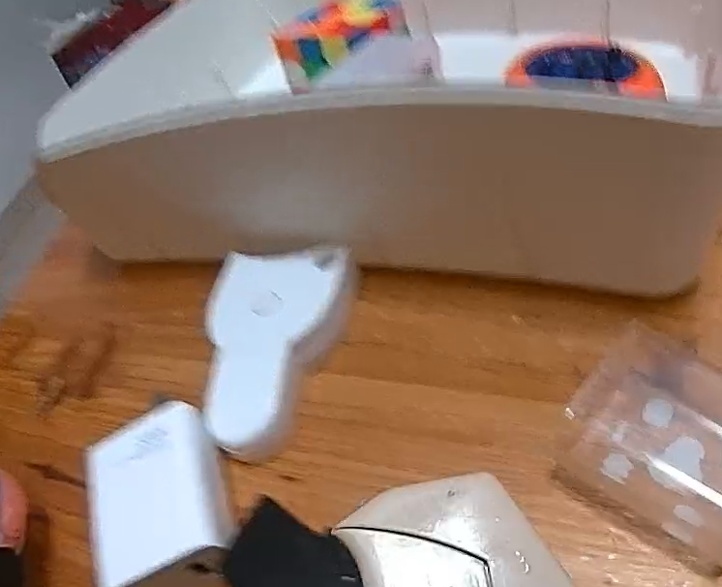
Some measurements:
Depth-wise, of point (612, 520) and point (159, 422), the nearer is point (612, 520).
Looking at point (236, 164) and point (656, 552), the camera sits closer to point (656, 552).
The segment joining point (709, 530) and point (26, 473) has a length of 27.3 centimeters.
